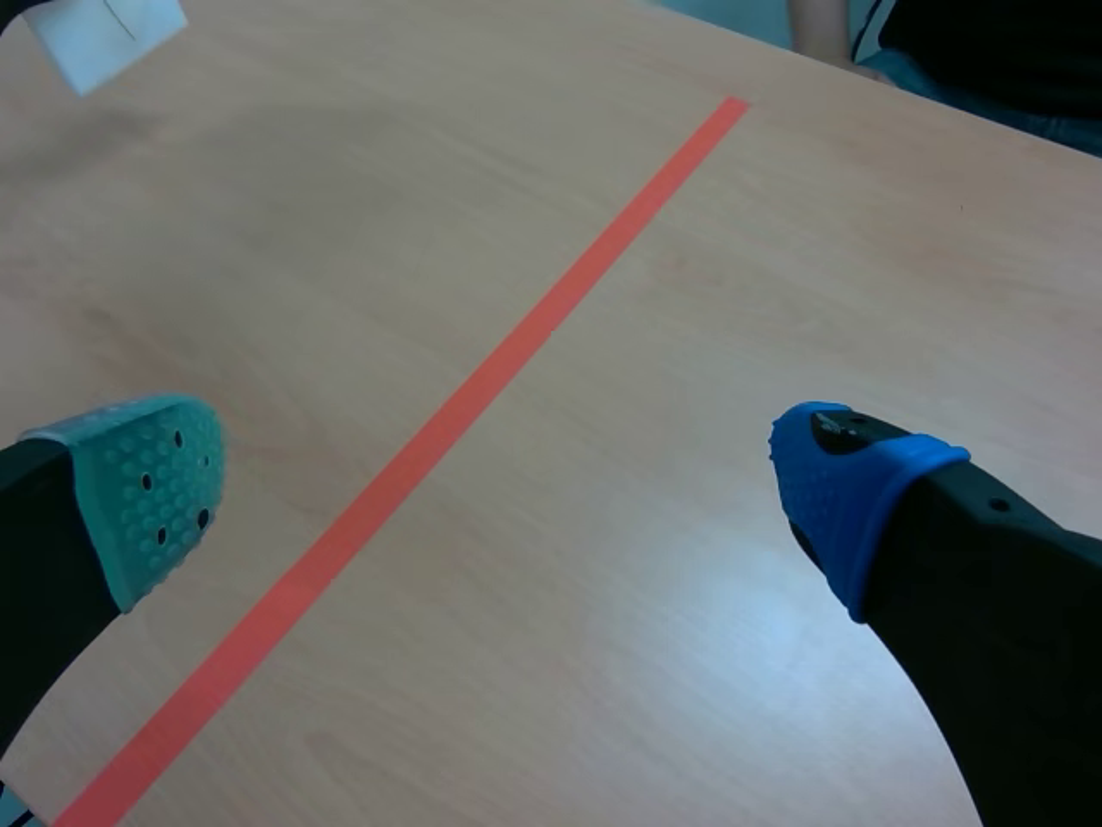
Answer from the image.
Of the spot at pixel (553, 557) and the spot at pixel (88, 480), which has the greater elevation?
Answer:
spot at pixel (88, 480)
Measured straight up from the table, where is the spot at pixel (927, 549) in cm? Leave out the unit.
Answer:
23.7
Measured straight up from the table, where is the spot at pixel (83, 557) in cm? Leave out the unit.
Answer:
22.6
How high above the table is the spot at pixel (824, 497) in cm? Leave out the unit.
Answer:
22.4
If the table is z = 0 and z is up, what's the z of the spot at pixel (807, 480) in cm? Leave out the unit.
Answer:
22.2
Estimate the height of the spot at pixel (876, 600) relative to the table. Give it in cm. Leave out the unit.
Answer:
22.2
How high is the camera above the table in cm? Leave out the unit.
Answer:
30.9
